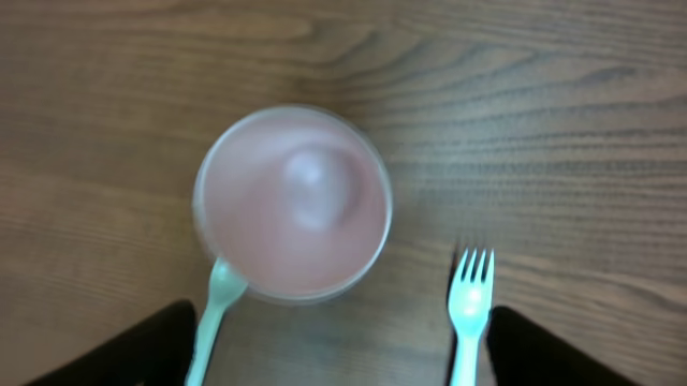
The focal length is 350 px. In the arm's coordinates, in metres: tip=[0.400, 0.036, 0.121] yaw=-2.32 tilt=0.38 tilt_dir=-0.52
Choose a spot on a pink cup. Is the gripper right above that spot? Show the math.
Pink cup: pixel (292, 204)
Where the gripper would land: (361, 230)
Gap right in the picture ≈ -0.040 m
Gap up in the picture ≈ 0.018 m
Picture right, in the arm's axes = (cos(yaw), sin(yaw)) = (cos(-2.32), sin(-2.32)) = (-0.681, -0.732)
Picture up, in the arm's axes = (-sin(yaw), cos(yaw)) = (0.732, -0.681)
Move = gap right × picture right + gap up × picture up = -0.040 × (-0.681, -0.732) + 0.018 × (0.732, -0.681) = (0.040, 0.017) m
Target = tip + move = (0.400, 0.036) + (0.040, 0.017) = (0.440, 0.053) m
Distance to move = √(0.040² + 0.017²) = 0.043 m
Lined up (within 0.02 m)? 0.043 ≥ 0.02, so no
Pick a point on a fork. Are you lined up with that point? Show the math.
Fork: pixel (470, 311)
Where the gripper would land: (361, 230)
Gap right in the picture ≈ 0.067 m
Gap up in the picture ≈ -0.047 m
Picture right, in the arm's axes = (cos(yaw), sin(yaw)) = (cos(-2.32), sin(-2.32)) = (-0.681, -0.732)
Picture up, in the arm's axes = (-sin(yaw), cos(yaw)) = (0.732, -0.681)
Move = gap right × picture right + gap up × picture up = 0.067 × (-0.681, -0.732) + (-0.047) × (0.732, -0.681) = (-0.080, -0.017) m
Target = tip + move = (0.400, 0.036) + (-0.080, -0.017) = (0.320, 0.019) m
Distance to move = √((-0.080)² + (-0.017)²) = 0.082 m
Lined up (within 0.02 m)? 0.082 ≥ 0.02, so no
